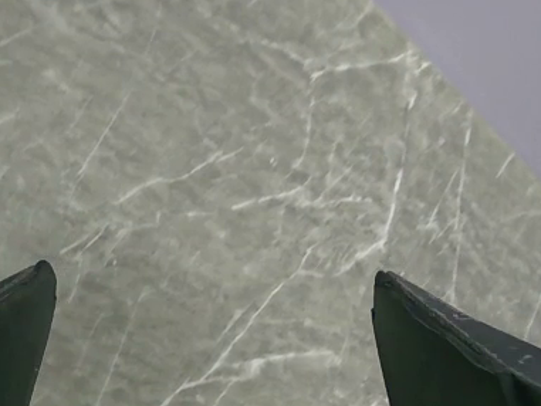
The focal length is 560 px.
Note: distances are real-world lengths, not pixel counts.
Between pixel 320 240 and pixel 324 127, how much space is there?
11.7cm

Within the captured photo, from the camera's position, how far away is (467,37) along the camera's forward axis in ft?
2.157

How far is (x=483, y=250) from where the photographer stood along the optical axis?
0.664m

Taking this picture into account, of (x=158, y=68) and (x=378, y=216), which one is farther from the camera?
(x=378, y=216)

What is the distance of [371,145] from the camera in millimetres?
592

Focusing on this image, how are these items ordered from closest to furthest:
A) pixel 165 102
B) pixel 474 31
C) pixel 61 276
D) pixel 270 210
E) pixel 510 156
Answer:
1. pixel 61 276
2. pixel 165 102
3. pixel 270 210
4. pixel 474 31
5. pixel 510 156

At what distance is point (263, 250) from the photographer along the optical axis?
477mm

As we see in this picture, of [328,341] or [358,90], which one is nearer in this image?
[328,341]

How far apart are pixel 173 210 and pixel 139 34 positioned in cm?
15.0

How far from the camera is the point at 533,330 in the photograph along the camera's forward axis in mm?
689

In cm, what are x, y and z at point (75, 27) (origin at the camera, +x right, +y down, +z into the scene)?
(-15.1, -13.6, 42.2)

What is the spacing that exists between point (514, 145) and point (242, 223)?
1.500 ft

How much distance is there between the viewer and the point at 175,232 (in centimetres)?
43.1

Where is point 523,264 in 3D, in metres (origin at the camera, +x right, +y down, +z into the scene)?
(0.313, 0.077, 0.707)

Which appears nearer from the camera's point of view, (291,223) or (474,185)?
(291,223)

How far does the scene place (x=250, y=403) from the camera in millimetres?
434

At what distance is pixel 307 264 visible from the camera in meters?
0.501

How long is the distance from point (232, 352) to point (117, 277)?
0.111 meters

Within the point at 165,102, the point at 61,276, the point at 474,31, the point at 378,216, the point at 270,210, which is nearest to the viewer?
the point at 61,276

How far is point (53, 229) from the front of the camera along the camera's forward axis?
0.375 metres

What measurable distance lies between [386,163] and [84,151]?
32.7cm

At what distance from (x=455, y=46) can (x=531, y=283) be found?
1.005ft

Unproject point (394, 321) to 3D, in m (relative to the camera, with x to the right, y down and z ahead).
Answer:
(0.029, 0.028, 0.131)
